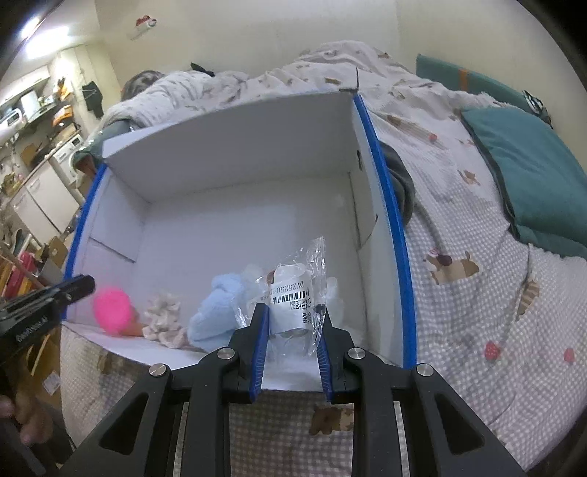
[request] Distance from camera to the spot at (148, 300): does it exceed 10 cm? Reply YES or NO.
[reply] YES
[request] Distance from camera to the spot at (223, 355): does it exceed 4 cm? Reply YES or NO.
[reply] YES
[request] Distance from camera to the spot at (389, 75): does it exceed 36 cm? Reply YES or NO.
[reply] YES
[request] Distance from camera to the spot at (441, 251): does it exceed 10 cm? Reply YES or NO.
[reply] YES
